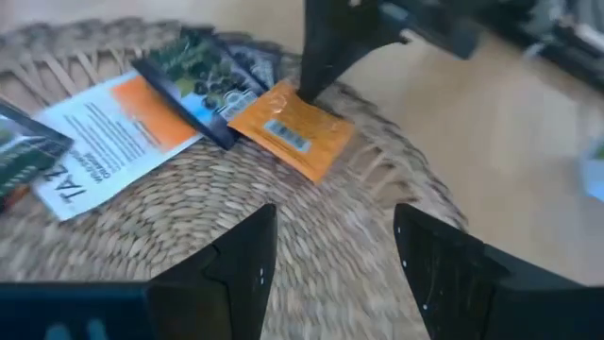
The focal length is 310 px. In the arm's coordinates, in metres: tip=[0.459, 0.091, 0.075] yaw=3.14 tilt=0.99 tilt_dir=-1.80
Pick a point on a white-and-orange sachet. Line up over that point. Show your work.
White-and-orange sachet: at (112, 142)
Spot straight below the gripper: (277, 273)
Offset right in the picture: about -0.098 m
Offset up in the picture: about 0.060 m
Picture right, in the arm's axes = (cos(yaw), sin(yaw)) = (cos(3.14), sin(3.14)) = (-1.000, 0.002)
Picture up, in the arm's axes = (-sin(yaw), cos(yaw)) = (-0.002, -1.000)
Move = offset right * picture right + offset up * picture up = -0.098 * (-1.000, 0.002) + 0.060 * (-0.002, -1.000) = (0.098, -0.060) m
New position = tip + move = (0.459, 0.091) + (0.098, -0.060) = (0.557, 0.031) m
Length of the move = sqrt(0.098^2 + (-0.060)^2) = 0.115 m
Lined up to begin with (within 0.02 m)? 0.115 >= 0.02, so no
